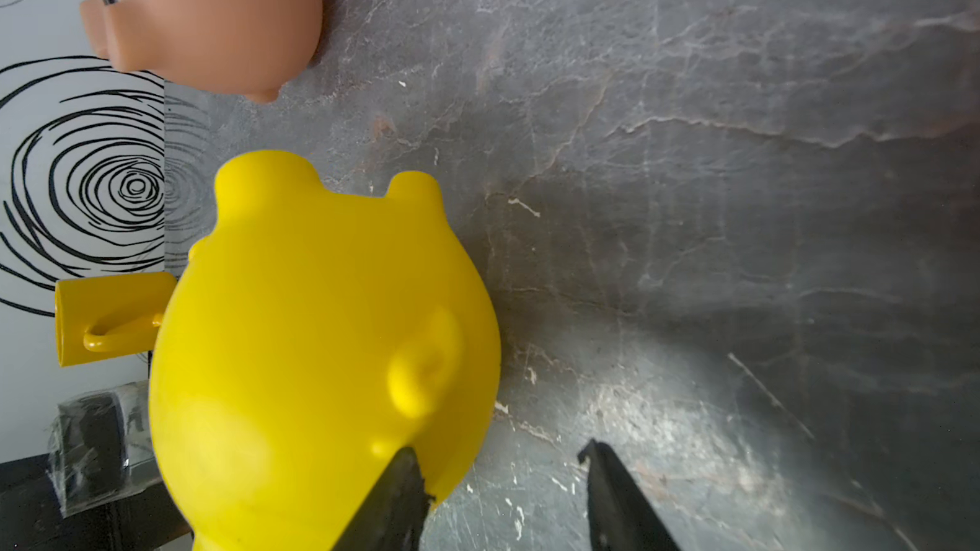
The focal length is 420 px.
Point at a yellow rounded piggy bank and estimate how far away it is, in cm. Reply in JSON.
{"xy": [330, 346], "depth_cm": 9.4}
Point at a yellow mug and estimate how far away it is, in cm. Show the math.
Location: (111, 310)
Edge pixels: (112, 275), (120, 356)
Size in pixels = sqrt((120 - 112)^2 + (356 - 275)^2) = 81 px
Physical size: about 8.1 cm
Distance = focal length * physical size / size in pixels = 420 * 8.1 / 81 = 42.0 cm
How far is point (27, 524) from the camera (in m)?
0.293
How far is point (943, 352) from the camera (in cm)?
8.4
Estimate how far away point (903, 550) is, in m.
0.089
